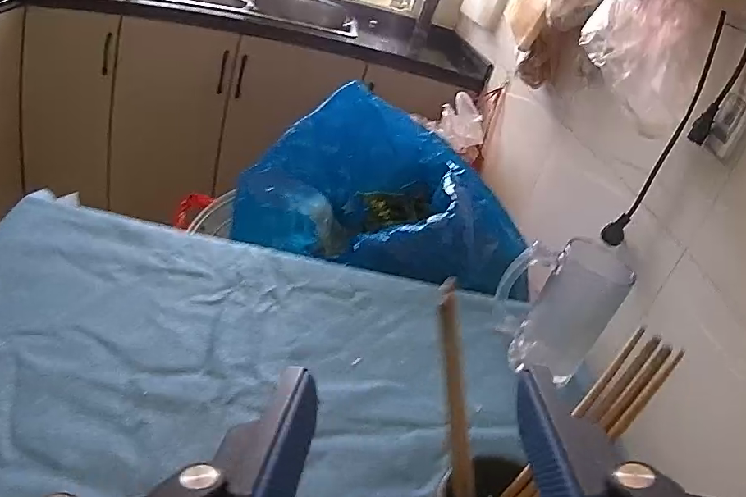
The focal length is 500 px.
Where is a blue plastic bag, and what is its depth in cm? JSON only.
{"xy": [374, 192], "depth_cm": 83.9}
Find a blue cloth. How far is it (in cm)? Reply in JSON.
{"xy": [95, 356], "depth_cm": 35.4}
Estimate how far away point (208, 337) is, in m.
0.423
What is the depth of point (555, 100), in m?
1.001
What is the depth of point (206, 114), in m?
1.341
